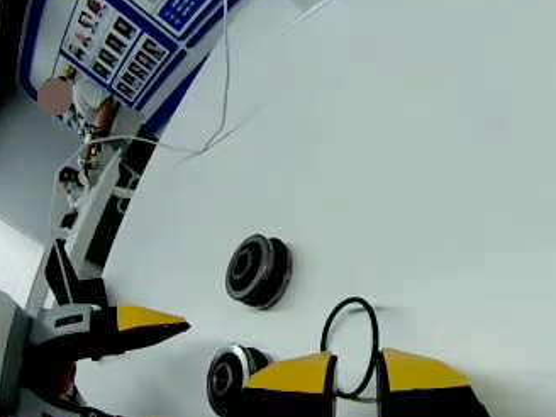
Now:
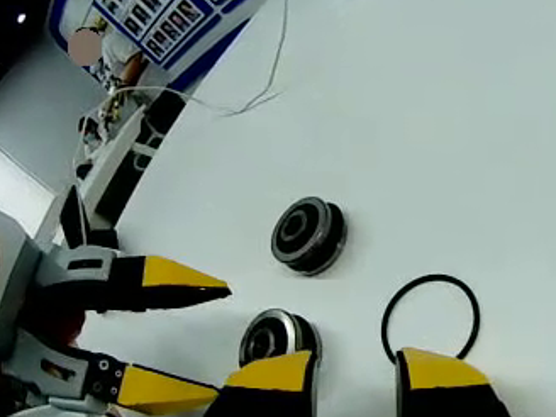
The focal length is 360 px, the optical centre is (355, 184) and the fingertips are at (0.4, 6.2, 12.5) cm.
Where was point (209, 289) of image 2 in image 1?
[172, 325]
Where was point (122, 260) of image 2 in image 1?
[99, 312]
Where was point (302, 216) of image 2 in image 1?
[248, 254]
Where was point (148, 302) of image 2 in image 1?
[126, 345]
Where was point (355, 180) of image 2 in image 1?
[303, 206]
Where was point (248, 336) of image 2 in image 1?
[211, 371]
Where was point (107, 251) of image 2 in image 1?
[85, 307]
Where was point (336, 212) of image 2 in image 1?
[279, 246]
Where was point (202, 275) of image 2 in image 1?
[166, 315]
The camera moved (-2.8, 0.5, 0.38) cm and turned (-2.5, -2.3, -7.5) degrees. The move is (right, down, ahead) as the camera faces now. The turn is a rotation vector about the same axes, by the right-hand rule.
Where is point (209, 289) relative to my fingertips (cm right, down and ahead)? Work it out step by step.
Match in image 1: (172, 325)
Lens distortion: too large to triangulate
Depth by eye ≈ 16.7 cm
Right of the camera ≈ -7.5 cm
Down from the camera ≈ 5.3 cm
Offset = (right, down, depth) - fingertips = (-7.5, 5.3, 16.7) - (0.4, 6.2, 12.5) = (-7.9, -0.9, 4.2) cm
Between the fingers? no
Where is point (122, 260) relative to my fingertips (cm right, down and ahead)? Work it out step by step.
Match in image 1: (99, 312)
Lens distortion: too large to triangulate
Depth by eye ≈ 16.5 cm
Right of the camera ≈ -12.8 cm
Down from the camera ≈ 4.2 cm
Offset = (right, down, depth) - fingertips = (-12.8, 4.2, 16.5) - (0.4, 6.2, 12.5) = (-13.2, -2.0, 4.0) cm
Between the fingers? no
